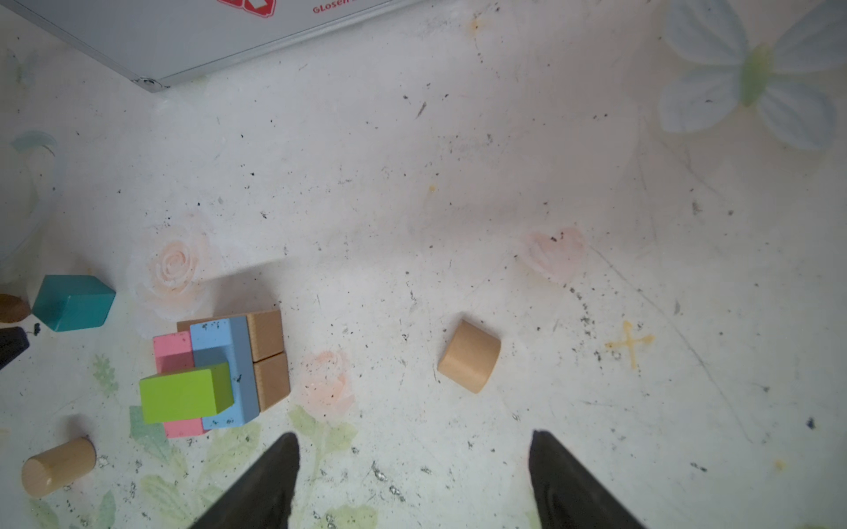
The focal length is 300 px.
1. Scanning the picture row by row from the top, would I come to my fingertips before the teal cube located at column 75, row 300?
No.
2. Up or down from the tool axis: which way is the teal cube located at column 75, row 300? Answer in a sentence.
In the gripper frame, the vertical direction toward the teal cube located at column 75, row 300 is down.
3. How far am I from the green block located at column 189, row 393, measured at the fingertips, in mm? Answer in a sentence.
The gap from the gripper tips to the green block located at column 189, row 393 is around 143mm.
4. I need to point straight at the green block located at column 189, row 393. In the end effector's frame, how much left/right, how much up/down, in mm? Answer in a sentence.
In the gripper's own frame, pointing the fingers straight at the green block located at column 189, row 393 calls for a shift of 124mm left and 39mm down.
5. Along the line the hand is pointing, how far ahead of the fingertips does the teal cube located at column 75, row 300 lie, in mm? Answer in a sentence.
Moving straight along its axis, the tool tip reaches the level of the teal cube located at column 75, row 300 after 134mm.
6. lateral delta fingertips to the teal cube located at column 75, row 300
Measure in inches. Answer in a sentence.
The side offset from the fingertips to the teal cube located at column 75, row 300 works out to 10.0in left.
